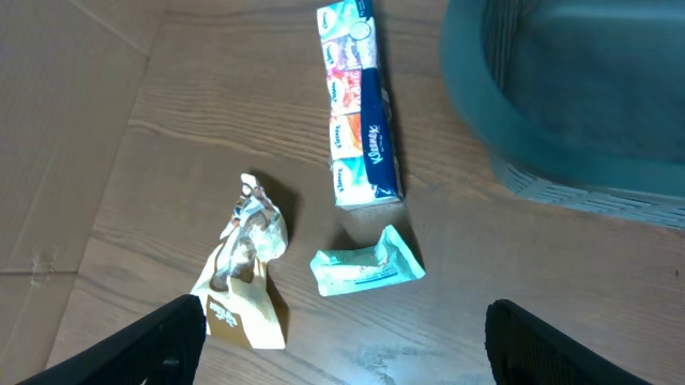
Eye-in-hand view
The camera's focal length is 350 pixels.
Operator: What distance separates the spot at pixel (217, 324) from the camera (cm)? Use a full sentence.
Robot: Looking through the camera, the spot at pixel (217, 324) is about 45.0 cm away.
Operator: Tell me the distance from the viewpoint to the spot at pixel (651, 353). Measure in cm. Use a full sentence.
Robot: From the lens, the spot at pixel (651, 353) is about 33.6 cm away.
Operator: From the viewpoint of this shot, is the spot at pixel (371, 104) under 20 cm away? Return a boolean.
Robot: false
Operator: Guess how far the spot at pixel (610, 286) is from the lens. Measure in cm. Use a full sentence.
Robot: The camera sees the spot at pixel (610, 286) at a depth of 35.6 cm.
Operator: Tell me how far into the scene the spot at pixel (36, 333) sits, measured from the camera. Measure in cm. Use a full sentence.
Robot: The spot at pixel (36, 333) has a depth from the camera of 52.9 cm.
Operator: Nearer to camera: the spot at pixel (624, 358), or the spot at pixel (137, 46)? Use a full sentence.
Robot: Of the spot at pixel (624, 358) and the spot at pixel (137, 46), the one in front from the camera's view is the spot at pixel (624, 358).
